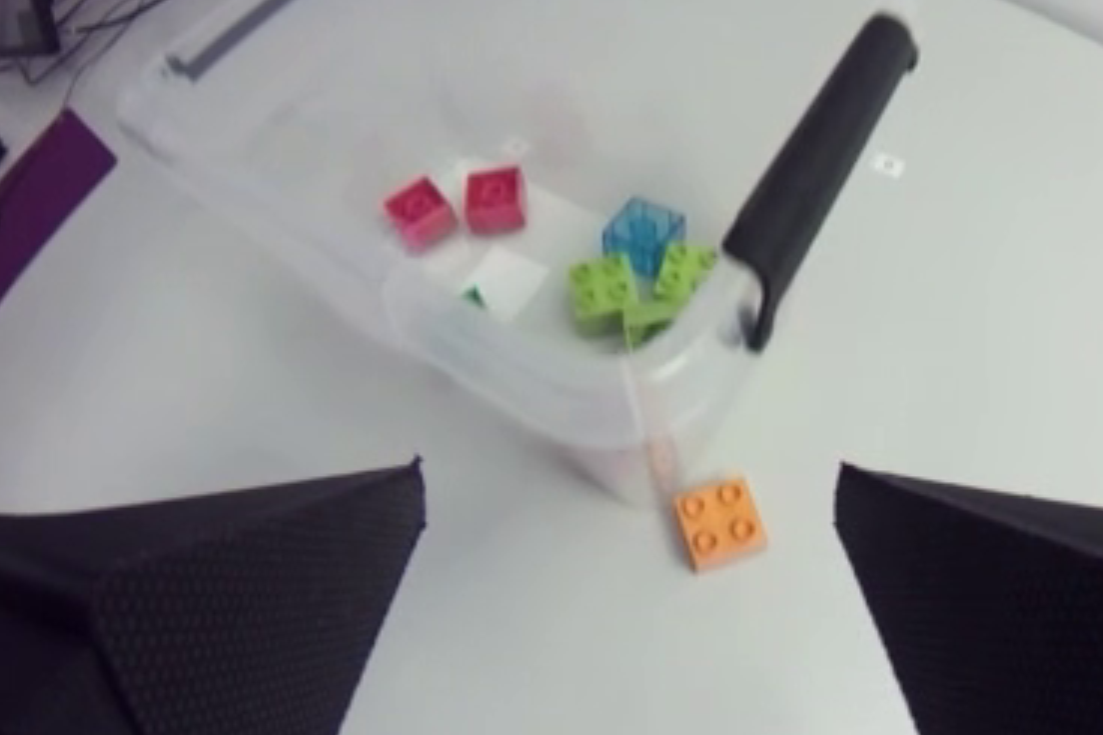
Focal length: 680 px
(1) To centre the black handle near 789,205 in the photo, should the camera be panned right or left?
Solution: right
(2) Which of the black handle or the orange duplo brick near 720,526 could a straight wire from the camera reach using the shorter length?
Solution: the black handle
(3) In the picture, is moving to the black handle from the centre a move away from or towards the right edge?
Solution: towards
